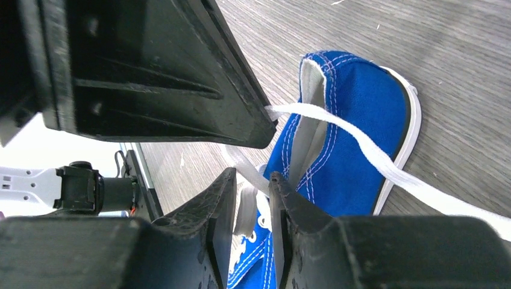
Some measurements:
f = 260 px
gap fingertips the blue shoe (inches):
3.0
